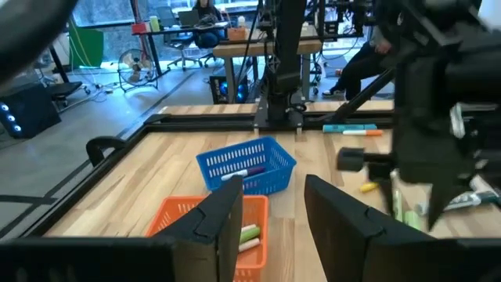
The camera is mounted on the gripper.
> Is the orange tray at (176,206) inside 10 centimetres of the manipulator's finger tips?
no
